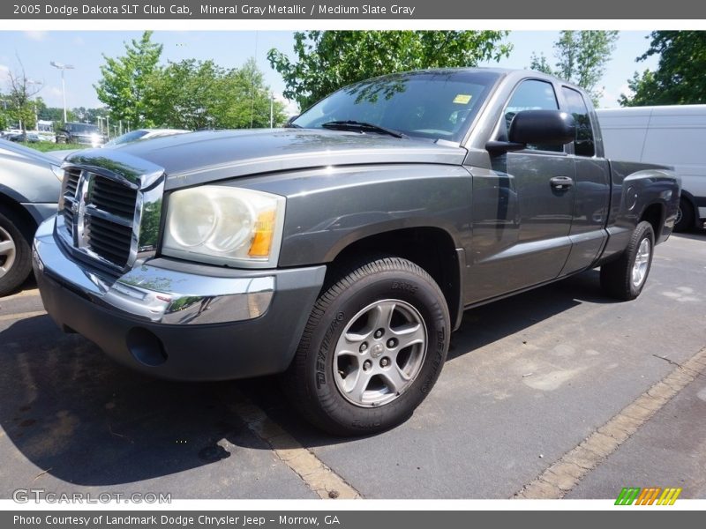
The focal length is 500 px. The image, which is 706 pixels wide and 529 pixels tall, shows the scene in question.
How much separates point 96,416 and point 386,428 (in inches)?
55.5

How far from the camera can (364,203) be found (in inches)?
84.2

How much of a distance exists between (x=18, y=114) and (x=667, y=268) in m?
33.1

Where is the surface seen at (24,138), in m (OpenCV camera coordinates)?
(-18.66, -7.14, 28.58)

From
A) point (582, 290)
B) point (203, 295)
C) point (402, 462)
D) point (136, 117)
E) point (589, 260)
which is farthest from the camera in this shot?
point (136, 117)

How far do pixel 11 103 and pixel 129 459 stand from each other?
34.7m

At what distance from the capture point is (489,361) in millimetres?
3342

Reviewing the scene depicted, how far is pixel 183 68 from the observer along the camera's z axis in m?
20.4

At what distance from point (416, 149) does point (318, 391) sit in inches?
49.4

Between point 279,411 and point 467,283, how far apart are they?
3.97 ft

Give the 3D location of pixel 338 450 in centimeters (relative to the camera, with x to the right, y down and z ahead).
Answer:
(-7, 85, 231)

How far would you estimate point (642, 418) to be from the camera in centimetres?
277

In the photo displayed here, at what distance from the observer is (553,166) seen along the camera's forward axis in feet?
10.6

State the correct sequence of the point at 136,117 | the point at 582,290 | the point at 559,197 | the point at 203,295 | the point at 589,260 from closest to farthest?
1. the point at 203,295
2. the point at 559,197
3. the point at 589,260
4. the point at 582,290
5. the point at 136,117

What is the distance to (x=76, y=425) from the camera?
93.2 inches

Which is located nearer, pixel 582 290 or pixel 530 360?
pixel 530 360

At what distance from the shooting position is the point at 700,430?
8.75 ft

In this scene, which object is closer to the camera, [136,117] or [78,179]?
[78,179]

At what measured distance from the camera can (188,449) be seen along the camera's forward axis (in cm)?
225

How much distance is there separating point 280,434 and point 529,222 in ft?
6.24

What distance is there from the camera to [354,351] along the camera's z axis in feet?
7.46

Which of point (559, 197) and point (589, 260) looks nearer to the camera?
point (559, 197)

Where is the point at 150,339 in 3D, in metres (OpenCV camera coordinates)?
(-0.78, 0.29, 1.94)
